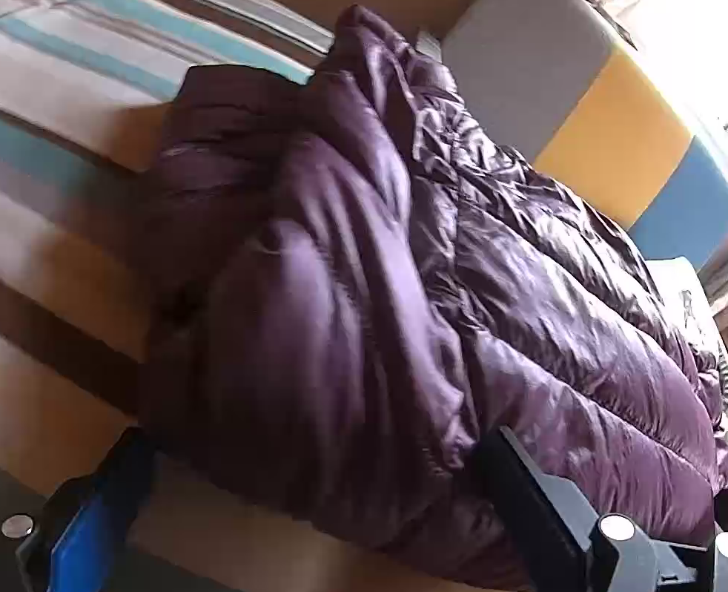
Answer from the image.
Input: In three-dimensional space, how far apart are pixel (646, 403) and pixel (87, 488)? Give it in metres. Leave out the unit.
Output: 0.174
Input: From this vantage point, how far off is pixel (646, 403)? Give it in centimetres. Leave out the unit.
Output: 14.1
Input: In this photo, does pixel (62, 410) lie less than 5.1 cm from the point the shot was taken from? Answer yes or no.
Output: No.
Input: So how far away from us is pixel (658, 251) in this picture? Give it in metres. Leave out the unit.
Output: 1.169
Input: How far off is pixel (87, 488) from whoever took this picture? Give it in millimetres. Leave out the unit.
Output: 72
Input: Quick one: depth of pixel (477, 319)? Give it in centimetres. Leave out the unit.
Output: 12.5
